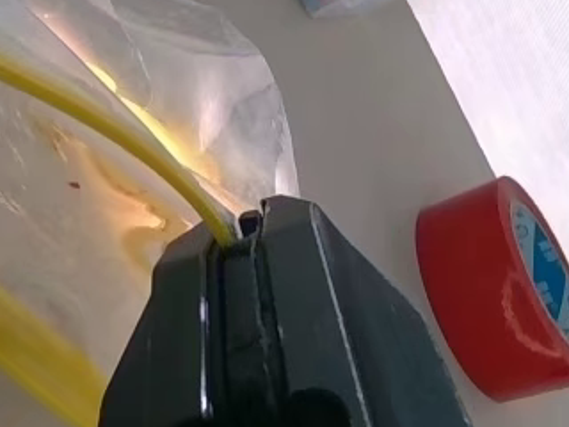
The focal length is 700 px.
What's the depth to the point at <336, 6>?
Answer: Roughly 40.4 cm.
Distance of the point at <345, 376> from the lens?
Answer: Roughly 6.2 cm.
For this image, is the camera closer to the point at <164, 269> or not, when compared with the point at <568, 29>? Return a boolean.
Answer: True
What is the depth value of the point at <550, 15>?
Answer: Roughly 69.7 cm.
Range to the point at <258, 381>?
Answer: Roughly 6.6 cm.
How much distance separates the camera from the point at <493, 29>?
Answer: Roughly 72.2 cm.
Next, the distance between the point at <568, 29> and the point at <164, 269>.
Answer: Roughly 68.6 cm.
Between the point at <345, 376> and the point at <493, 29>, what's the distance?
Answer: Roughly 71.8 cm.
